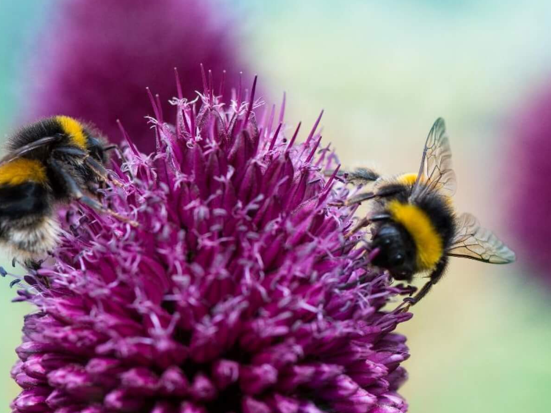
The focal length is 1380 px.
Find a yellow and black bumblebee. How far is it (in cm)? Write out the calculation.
Location: (424, 220)
Opposite edges: (367, 168), (445, 271)
Size in the image = √((445 − 367)² + (271 − 168)²) = 129 px
Actual size ≈ 1.2 cm
Distance from the camera = focal length × actual size / size in the image = 1380 × 1.2 / 129 = 12.8 cm
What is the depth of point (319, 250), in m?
0.12
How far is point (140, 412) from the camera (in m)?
0.11
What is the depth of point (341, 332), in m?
0.11
